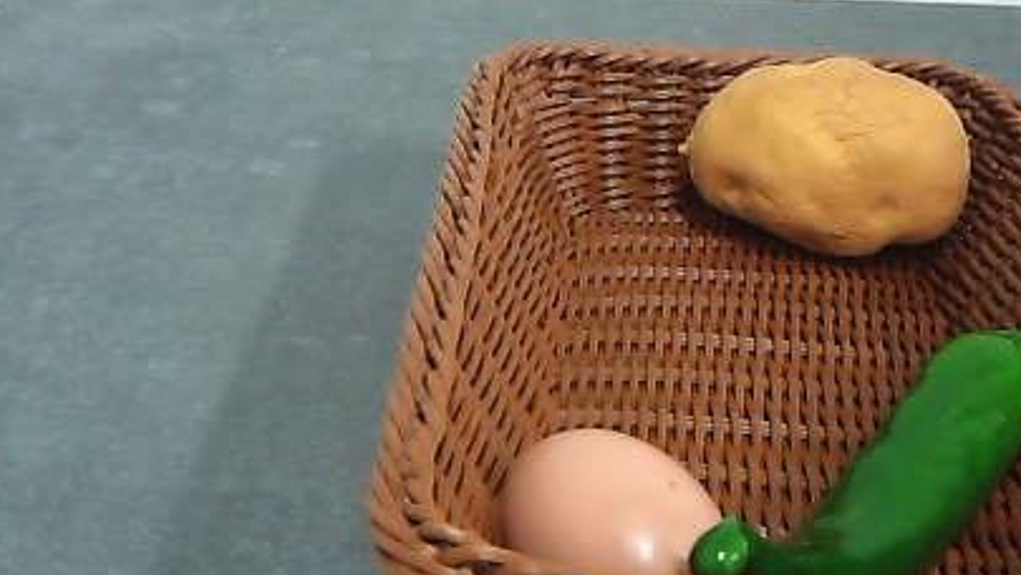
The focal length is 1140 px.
how wide the orange-yellow rounded fruit at (835, 152) is in cm? Just the number.
6

Okay, and how long is the orange-yellow rounded fruit at (835, 152) in cm? Just the number.
9

